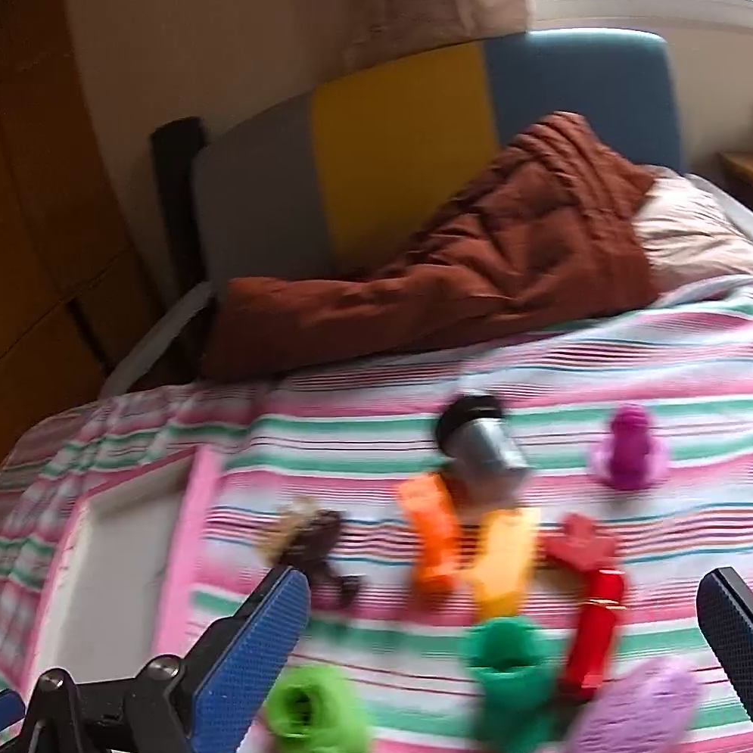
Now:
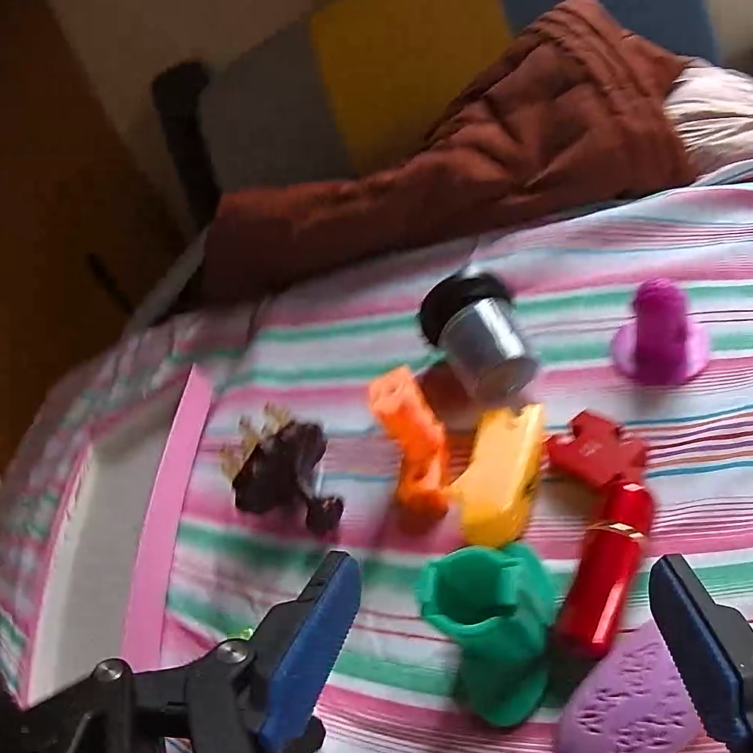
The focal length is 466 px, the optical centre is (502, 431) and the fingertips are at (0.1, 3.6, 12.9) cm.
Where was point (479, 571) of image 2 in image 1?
[511, 636]
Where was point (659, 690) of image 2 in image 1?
[641, 717]
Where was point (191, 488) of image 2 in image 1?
[205, 558]
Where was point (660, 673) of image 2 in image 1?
[640, 705]
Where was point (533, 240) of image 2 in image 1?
[522, 357]
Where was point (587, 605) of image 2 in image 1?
[581, 661]
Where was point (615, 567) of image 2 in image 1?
[600, 632]
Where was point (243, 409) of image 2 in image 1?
[257, 491]
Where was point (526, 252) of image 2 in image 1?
[517, 369]
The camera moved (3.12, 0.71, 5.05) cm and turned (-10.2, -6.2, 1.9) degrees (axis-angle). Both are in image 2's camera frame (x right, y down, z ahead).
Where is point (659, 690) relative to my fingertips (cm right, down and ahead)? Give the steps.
Match in image 1: (641, 717)
Lens distortion: too large to triangulate
Depth by eye: about 12.3 cm
Right of the camera: about 4.9 cm
Down from the camera: about 8.1 cm
Offset = (right, down, depth) - fingertips = (4.9, 8.1, 12.3) - (0.1, 3.6, 12.9) = (4.8, 4.5, -0.6) cm
Would the fingertips close on that exact spot? no
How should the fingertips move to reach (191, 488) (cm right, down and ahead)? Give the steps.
Match in image 1: (205, 558)
Lens distortion: large, but it has little effect on this depth
Corrected for the turn = (205, 558) rotated by (10.2, 6.2, -1.9) degrees = (282, 475)
Disparity in x = 282 - 191 = 91 px
Pixels from centre = 282 - 502 = -220 px
Depth = (focal length * move right - pixels from centre * move ahead) / disparity = (466 * 3.12 - (-220) * 5.05) / 91 = (1453.92 - (-1111)) / 91 = 2564.92 / 91 = 28.2 cm
Right of the camera: about -22.6 cm
Down from the camera: about 4.1 cm
Offset = (right, down, depth) - fingertips = (-22.6, 4.1, 28.2) - (0.1, 3.6, 12.9) = (-22.7, 0.5, 15.3) cm
Would the fingertips close on that exact spot? no
